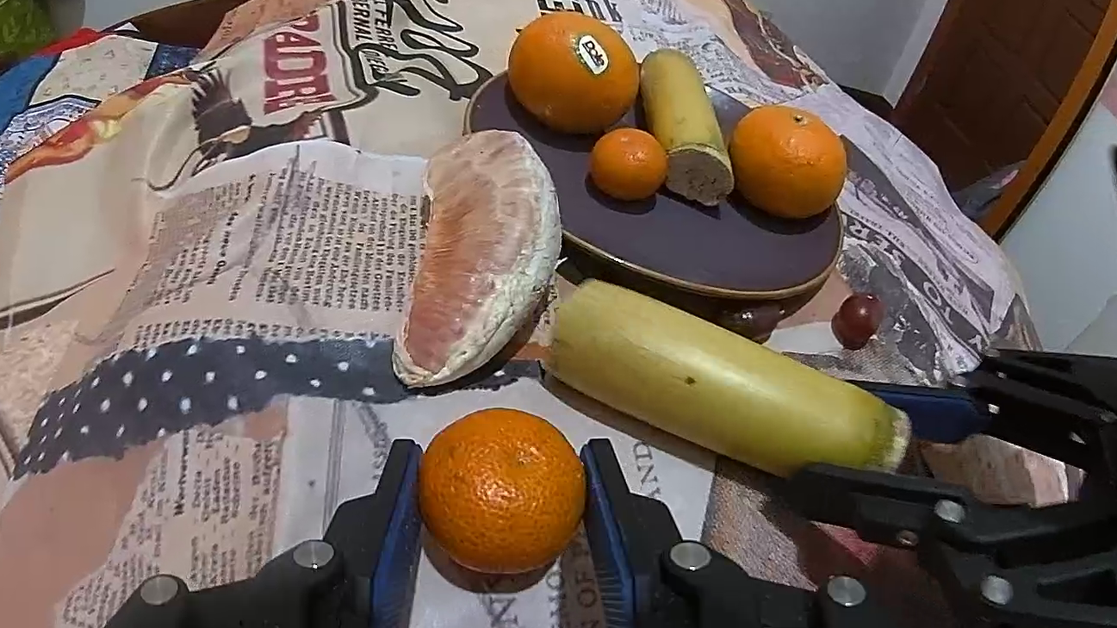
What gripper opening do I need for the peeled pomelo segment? Around 0.042 metres.
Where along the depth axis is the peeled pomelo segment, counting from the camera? Around 0.162 metres.
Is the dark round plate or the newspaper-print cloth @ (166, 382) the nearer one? The newspaper-print cloth.
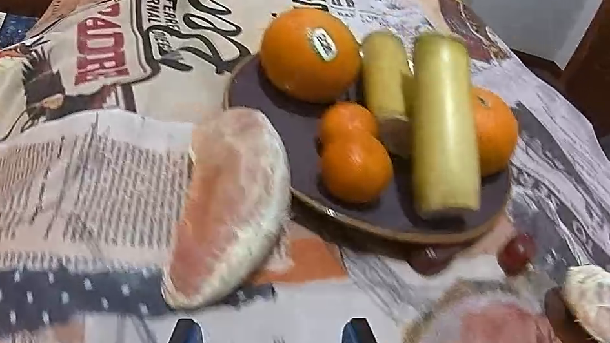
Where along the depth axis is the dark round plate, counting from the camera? Around 0.200 metres.
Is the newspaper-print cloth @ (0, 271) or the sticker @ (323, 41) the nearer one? The newspaper-print cloth.
